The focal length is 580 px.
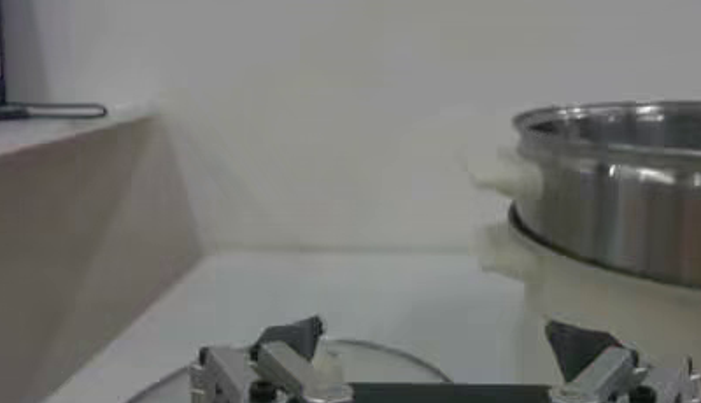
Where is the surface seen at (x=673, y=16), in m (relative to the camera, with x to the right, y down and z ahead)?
(0.390, -0.223, 0.649)

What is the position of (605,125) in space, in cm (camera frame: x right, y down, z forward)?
(23.5, -7.0, 50.7)

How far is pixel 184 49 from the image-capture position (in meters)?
0.791

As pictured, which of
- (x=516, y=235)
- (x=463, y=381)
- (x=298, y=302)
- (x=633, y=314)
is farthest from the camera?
(x=298, y=302)

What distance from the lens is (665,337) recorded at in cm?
31.9

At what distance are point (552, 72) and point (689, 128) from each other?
23.2 cm

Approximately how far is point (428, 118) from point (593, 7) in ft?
0.801

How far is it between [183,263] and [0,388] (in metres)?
0.388

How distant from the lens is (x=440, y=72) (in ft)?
2.391

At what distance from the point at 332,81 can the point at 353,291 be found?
276 mm

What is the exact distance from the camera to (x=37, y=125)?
656 mm

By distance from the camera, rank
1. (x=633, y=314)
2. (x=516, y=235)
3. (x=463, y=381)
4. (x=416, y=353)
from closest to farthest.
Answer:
(x=633, y=314), (x=516, y=235), (x=463, y=381), (x=416, y=353)

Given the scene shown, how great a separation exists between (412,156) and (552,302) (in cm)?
40.1

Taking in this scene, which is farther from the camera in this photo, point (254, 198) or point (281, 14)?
point (254, 198)

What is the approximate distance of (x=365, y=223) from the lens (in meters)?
0.796

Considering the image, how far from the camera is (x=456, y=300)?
62.9 centimetres

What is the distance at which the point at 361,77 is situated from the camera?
75.1cm

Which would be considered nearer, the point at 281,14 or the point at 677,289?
the point at 677,289

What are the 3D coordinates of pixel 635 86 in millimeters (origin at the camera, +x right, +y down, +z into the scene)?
(354, -143, 678)

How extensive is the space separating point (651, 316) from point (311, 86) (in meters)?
0.546

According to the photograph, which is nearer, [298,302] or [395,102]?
[298,302]

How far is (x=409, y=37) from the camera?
0.727 m

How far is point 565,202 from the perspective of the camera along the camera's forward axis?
35.5cm
